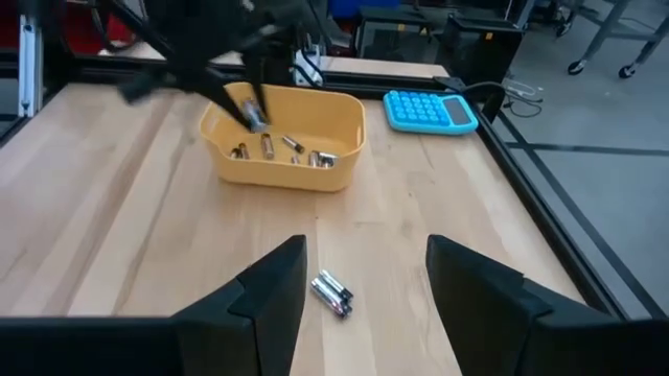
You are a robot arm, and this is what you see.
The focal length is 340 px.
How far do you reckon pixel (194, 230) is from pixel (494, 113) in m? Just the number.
0.62
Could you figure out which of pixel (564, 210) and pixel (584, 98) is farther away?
pixel (584, 98)
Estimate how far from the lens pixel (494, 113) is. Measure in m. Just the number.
0.71
